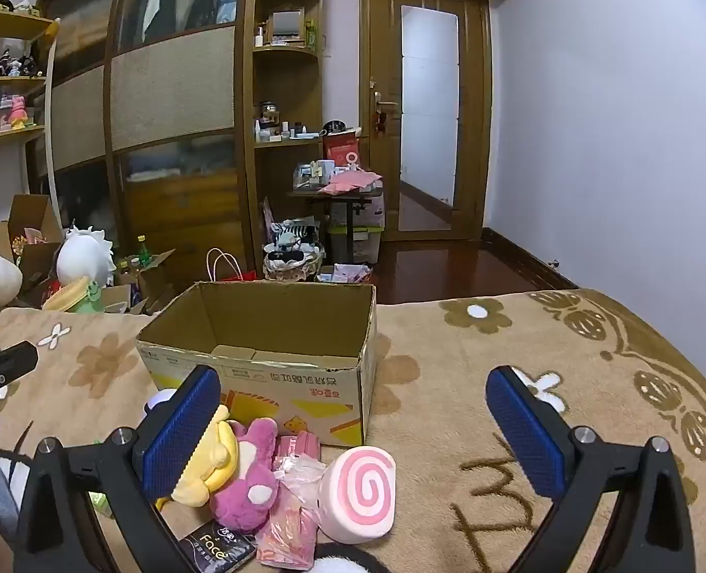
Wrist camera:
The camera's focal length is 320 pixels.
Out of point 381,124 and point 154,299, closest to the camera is point 154,299.
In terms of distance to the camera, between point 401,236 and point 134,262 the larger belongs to point 401,236.
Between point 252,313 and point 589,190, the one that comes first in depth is point 252,313.
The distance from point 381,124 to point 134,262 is 1555 millimeters.
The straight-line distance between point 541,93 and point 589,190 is 662 millimeters.
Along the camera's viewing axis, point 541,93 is 1313 millimeters out.
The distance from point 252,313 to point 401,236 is 1842 millimeters.
